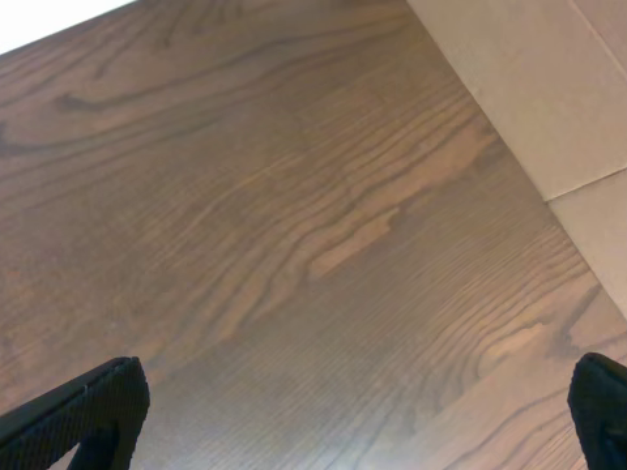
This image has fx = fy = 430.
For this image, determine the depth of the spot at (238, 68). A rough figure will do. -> I'd estimate 46 cm.
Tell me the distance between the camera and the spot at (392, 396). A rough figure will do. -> 41 cm, roughly.
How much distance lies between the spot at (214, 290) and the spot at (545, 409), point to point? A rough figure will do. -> Approximately 36 cm.
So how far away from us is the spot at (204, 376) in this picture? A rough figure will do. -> I'd say 40 cm.
